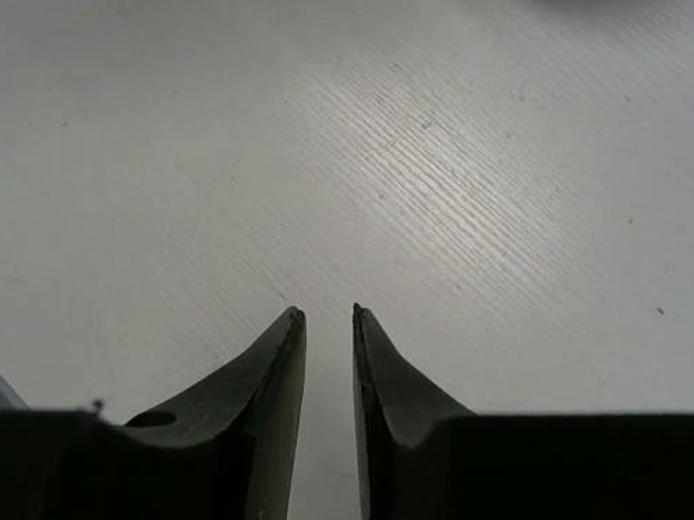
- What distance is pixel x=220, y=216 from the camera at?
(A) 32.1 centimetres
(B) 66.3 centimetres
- A
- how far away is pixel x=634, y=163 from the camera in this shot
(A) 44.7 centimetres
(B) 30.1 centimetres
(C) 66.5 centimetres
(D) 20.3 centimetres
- B
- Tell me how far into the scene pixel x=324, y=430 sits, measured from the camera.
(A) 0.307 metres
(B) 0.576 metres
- A
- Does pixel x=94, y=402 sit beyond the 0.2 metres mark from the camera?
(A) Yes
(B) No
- A
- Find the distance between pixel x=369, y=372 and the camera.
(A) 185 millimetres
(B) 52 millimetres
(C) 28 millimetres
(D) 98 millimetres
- D
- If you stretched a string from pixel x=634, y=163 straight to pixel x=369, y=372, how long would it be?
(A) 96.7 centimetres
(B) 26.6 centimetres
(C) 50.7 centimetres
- B
